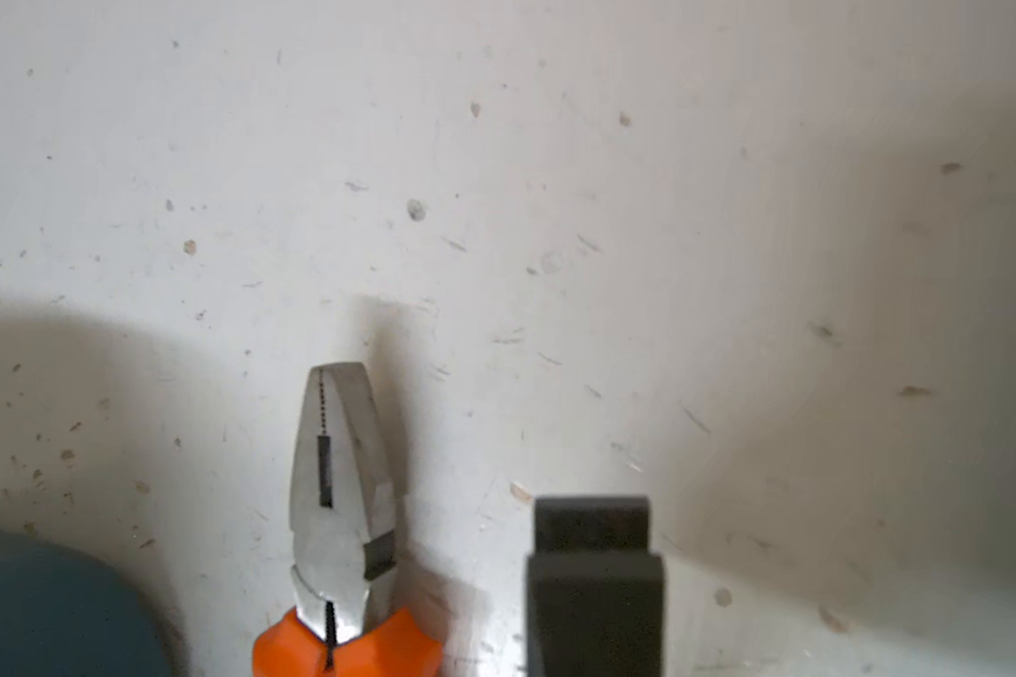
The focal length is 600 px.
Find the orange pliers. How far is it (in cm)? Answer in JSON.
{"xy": [346, 662], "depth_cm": 13.1}
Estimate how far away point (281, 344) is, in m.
0.15
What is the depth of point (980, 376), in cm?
10.5
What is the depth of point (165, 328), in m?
0.16
